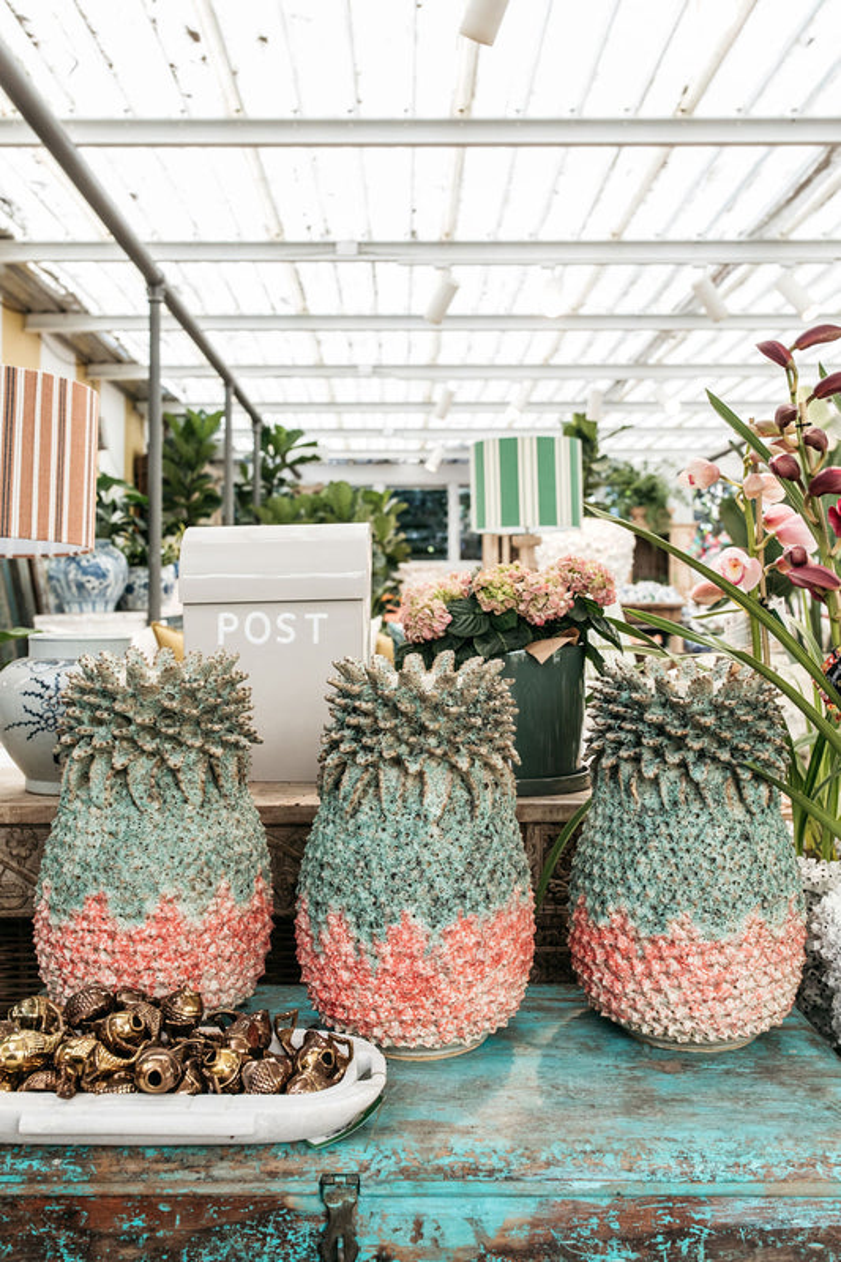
Q1. Which would the camera see as farther away: the green striped lampshade at pixel x=524, y=483 or the white post box?
A1. green striped lampshade

Q2. Which would the camera see as farther away: the post box lid or the pineapple-shaped ceramic vase at pixel x=417, y=858?
A2. post box lid

Q3. From this vantage point, how far off is the dark green planter pot? Use feet. Number only.
A3. 6.3

Q4. what is distance of the spot at x=322, y=887 to the camera
Use feet. Number only.
A4. 5.0

Q5. distance camera the spot at x=128, y=906
Use feet. Number only.
A5. 5.0

